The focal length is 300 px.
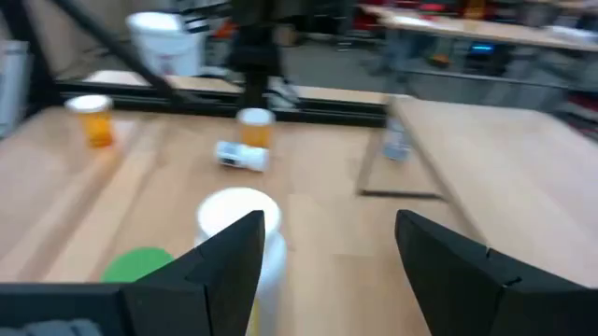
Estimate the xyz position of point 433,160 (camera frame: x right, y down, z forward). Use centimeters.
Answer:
(10.8, -0.8, 24.8)

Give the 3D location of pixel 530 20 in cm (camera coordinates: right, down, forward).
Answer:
(214.7, -140.1, 281.5)

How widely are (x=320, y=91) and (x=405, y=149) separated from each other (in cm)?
28.3

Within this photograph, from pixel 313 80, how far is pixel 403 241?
10.171ft

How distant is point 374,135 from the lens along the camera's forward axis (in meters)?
0.57

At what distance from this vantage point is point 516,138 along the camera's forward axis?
0.30 m

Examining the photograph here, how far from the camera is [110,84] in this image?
1.886 feet

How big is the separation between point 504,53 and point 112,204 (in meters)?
3.99

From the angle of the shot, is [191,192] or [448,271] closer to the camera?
[448,271]

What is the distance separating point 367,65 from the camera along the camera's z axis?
3.65m

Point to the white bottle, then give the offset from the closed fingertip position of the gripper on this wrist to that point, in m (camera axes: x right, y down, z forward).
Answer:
(230,203), offset (-0.058, 0.004, 0.095)

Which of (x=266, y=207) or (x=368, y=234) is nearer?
(x=266, y=207)

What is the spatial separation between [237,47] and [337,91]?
299 mm

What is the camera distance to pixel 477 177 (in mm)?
234

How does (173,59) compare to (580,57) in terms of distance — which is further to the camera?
(580,57)

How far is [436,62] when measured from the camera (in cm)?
366.3

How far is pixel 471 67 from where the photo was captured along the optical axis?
356.1 cm

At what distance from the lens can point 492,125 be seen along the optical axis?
0.32 m
